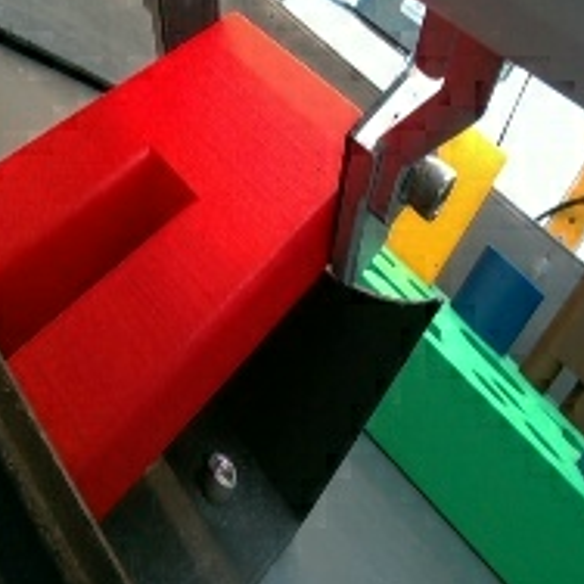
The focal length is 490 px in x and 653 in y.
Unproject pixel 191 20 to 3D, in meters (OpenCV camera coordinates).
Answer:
(-0.032, -0.066, 0.150)

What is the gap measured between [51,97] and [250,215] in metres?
0.231

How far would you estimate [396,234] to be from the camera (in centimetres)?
42.4

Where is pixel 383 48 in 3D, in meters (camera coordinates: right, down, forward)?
(0.458, -0.922, 2.439)

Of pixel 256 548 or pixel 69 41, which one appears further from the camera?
pixel 69 41

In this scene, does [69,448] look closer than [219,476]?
Yes

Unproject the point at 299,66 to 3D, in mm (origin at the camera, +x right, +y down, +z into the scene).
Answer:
(2, -53, 149)

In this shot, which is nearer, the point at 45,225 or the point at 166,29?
the point at 45,225

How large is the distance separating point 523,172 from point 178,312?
2.663 metres

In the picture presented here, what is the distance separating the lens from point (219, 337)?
10.9 centimetres

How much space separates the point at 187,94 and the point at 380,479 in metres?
0.165

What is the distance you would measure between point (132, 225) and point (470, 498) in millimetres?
202

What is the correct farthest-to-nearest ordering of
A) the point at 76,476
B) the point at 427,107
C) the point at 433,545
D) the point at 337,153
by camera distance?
the point at 433,545 > the point at 337,153 > the point at 427,107 > the point at 76,476

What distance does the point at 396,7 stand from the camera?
137.82 inches

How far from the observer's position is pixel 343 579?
0.168 metres

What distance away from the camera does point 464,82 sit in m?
0.098

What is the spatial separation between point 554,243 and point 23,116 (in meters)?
0.509

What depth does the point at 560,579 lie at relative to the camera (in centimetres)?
24.6

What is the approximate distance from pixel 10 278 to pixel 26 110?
0.179 m

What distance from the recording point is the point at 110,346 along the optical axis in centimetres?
9.8

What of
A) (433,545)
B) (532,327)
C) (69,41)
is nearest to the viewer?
(433,545)

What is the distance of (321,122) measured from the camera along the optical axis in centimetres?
13.9

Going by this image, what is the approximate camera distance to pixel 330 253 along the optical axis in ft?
0.465
